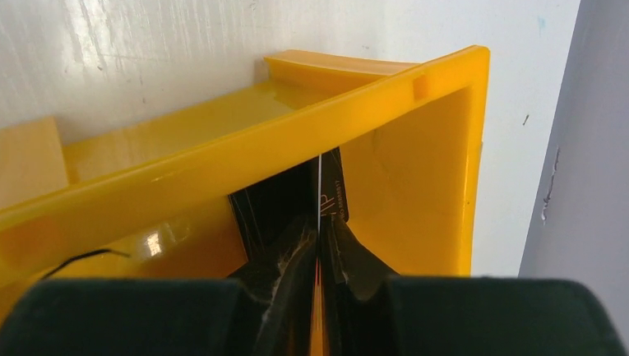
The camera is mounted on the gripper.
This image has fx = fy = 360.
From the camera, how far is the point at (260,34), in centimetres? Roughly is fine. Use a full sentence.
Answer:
The point at (260,34) lies at roughly 15 cm from the camera.
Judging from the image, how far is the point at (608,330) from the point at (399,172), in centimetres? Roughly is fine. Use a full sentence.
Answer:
The distance separating the point at (608,330) and the point at (399,172) is roughly 12 cm.
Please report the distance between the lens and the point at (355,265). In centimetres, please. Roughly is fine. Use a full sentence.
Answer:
Looking through the camera, the point at (355,265) is about 9 cm away.
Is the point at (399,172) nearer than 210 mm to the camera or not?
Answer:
Yes
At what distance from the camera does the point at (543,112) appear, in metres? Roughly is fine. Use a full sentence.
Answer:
The distance from the camera to the point at (543,112) is 0.35 m.
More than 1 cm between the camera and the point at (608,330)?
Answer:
Yes
